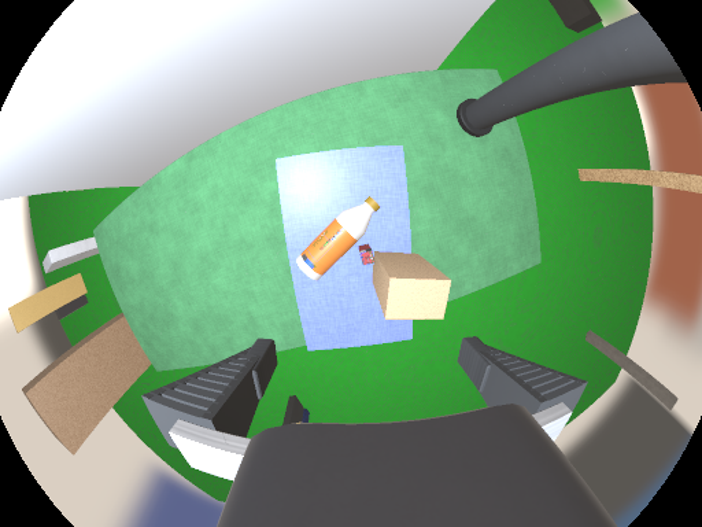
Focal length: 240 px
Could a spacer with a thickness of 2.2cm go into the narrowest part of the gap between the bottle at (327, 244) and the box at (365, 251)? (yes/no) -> No
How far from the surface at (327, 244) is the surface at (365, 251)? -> 7.0cm
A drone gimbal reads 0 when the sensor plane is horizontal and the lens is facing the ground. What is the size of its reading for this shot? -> 15°
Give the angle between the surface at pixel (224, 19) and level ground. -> 90°
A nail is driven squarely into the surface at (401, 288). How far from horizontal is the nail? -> 90°
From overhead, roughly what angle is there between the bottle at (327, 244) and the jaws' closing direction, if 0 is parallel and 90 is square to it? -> 46°
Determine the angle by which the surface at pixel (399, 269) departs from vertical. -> 0°
